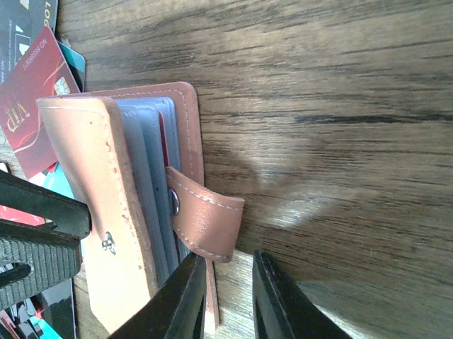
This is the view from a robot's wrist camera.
<question>Looking down the gripper's axis, how far ahead of the tips is the red VIP card @ (41,74)?</question>
<answer>The remaining forward travel before the fingers are even with the red VIP card @ (41,74) is 70 millimeters.</answer>
<question>Relative to the gripper, how far over to the left or right is the red VIP card @ (41,74)?</question>
<answer>Laterally, the red VIP card @ (41,74) lies away from the gripper tips by 94 millimeters to the left.</answer>
<question>How far does the arm still need to advance before the fingertips are even with the card holder @ (83,126)?</question>
<answer>The gripper's remaining advance to be level with the card holder @ (83,126) is 9 millimeters.</answer>
<question>By how much, and which way, is the card holder @ (83,126) off to the side of the gripper?</question>
<answer>The horizontal offset in the image from the tool tip to the card holder @ (83,126) is 45 millimeters to the left.</answer>
